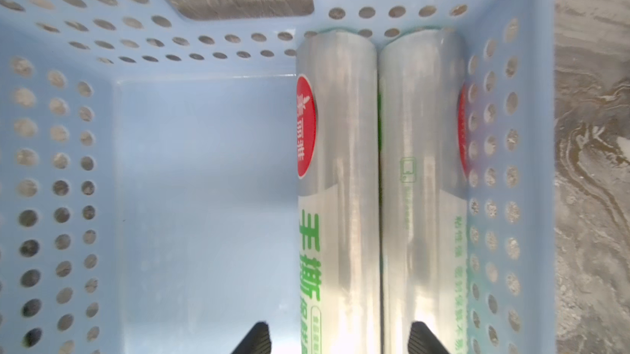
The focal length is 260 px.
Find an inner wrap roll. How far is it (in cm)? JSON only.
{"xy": [335, 206], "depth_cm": 13.6}
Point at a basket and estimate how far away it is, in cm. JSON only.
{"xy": [60, 168], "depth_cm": 15.0}
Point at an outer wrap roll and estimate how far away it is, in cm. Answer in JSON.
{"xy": [419, 206], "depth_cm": 13.4}
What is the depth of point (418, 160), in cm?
13.4
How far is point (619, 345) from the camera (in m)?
0.180
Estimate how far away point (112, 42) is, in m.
0.142
